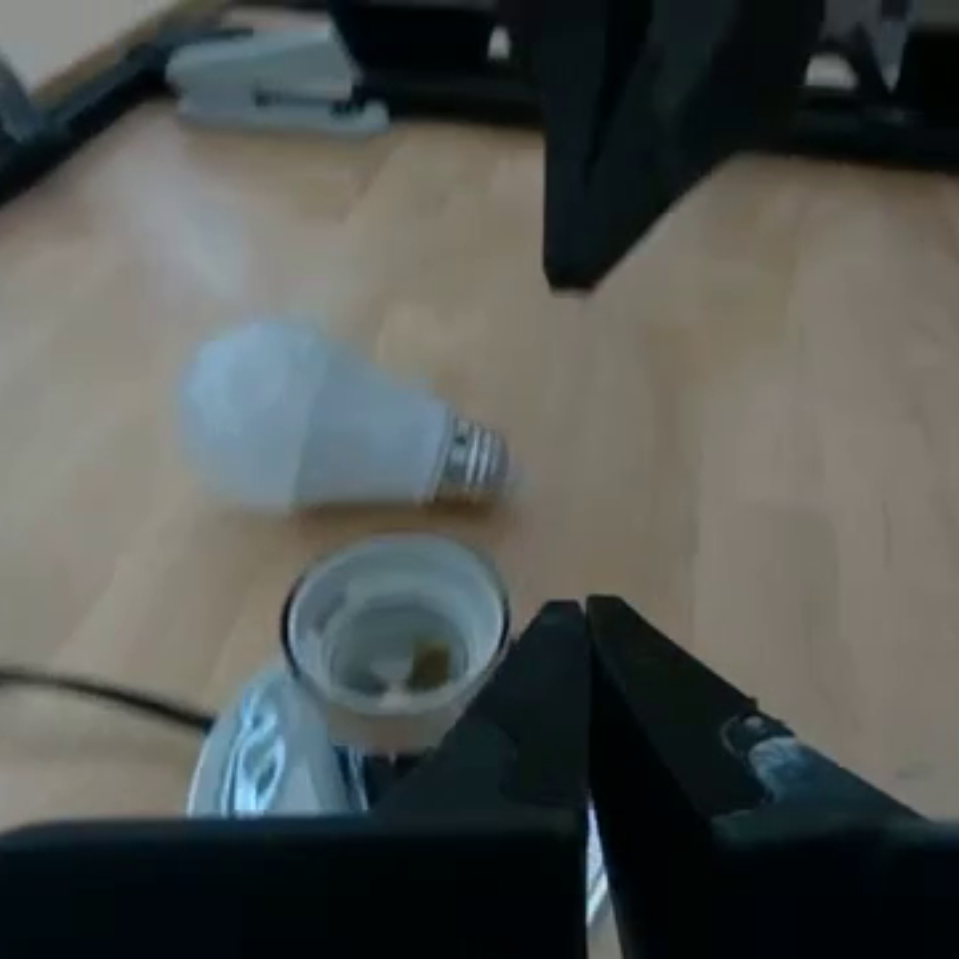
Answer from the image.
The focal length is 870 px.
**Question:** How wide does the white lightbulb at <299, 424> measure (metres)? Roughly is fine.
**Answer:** 0.05 m

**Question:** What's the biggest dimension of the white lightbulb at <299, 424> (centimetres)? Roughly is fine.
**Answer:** 8 cm

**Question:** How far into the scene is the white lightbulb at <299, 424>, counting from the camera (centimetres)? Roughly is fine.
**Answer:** 25 cm

